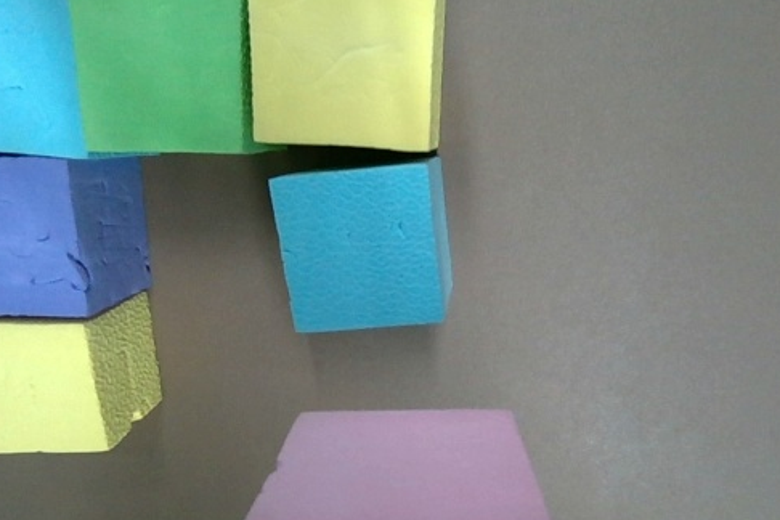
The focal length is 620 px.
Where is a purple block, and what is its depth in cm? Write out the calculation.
Position in the image: (32, 236)
Edges: (39, 158), (39, 315)
Size in the image = 315 - 158 = 157 px
Real size: about 6.0 cm
Distance = focal length * real size / size in the image = 620 * 6.0 / 157 = 23.7 cm
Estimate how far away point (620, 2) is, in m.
0.250
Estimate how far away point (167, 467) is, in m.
0.333
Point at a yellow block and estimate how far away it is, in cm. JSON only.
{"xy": [36, 384], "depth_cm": 25.4}
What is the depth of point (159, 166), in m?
0.281
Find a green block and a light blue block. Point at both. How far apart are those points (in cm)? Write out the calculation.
Green block: pixel (161, 40), depth: about 20.9 cm
Light blue block: pixel (365, 231), depth: about 23.0 cm
Gap in the image plane: about 9.0 cm
Depth gap = 23.0 - 20.9 = 2.1 cm
Distance = sqrt(gap in the image plane^2 + depth gap^2) = sqrt(9.0^2 + 2.1^2) = 9.2 cm
